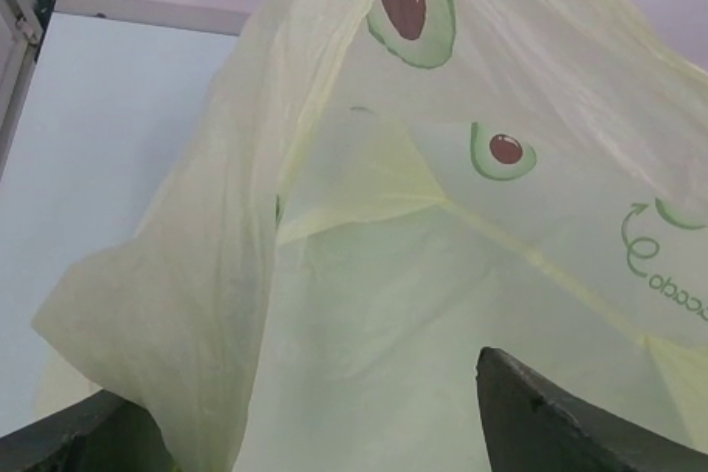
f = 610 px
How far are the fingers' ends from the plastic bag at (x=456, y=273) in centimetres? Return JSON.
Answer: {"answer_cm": 26.8}
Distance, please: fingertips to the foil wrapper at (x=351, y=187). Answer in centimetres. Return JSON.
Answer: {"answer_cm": null}
